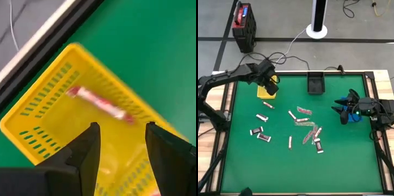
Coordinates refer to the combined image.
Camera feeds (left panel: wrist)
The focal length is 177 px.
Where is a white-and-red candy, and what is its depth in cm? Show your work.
Pixel: (95, 102)
Edge pixels: (71, 88), (134, 119)
Span in the image = √((134 - 71)² + (119 - 88)²) = 70 px
True span ≈ 8.5 cm
Distance from the camera = focal length · true span / span in the image = 177 · 8.5 / 70 = 21.5 cm
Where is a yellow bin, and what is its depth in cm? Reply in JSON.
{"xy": [57, 125], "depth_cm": 22.2}
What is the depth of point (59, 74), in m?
0.190
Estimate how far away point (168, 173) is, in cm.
7.5
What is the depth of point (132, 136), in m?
0.215
